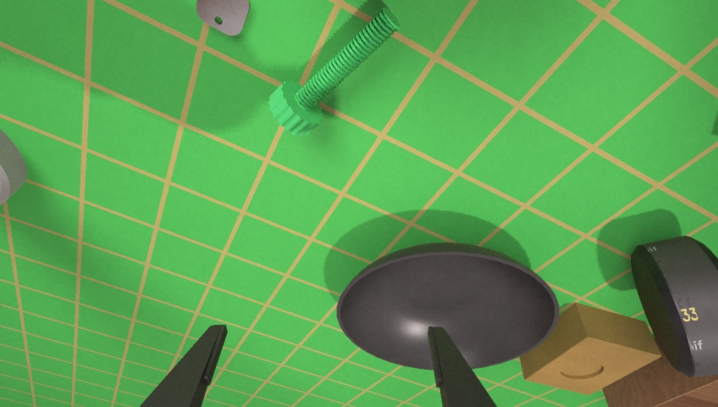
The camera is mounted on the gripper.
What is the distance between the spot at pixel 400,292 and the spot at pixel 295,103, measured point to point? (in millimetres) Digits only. 200
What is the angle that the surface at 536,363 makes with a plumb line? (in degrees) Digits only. 0
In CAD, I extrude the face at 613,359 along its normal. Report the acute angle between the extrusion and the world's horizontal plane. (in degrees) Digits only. 90
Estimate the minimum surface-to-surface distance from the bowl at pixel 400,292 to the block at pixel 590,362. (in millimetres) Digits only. 33
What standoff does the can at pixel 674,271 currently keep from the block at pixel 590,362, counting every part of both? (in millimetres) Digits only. 35
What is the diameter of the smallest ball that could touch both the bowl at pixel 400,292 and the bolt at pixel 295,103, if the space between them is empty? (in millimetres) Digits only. 99
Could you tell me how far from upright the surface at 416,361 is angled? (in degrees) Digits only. 26
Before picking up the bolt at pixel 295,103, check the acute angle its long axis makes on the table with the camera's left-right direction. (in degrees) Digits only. 45
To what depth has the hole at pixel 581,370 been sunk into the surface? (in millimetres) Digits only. 3
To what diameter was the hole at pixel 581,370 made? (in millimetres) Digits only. 35
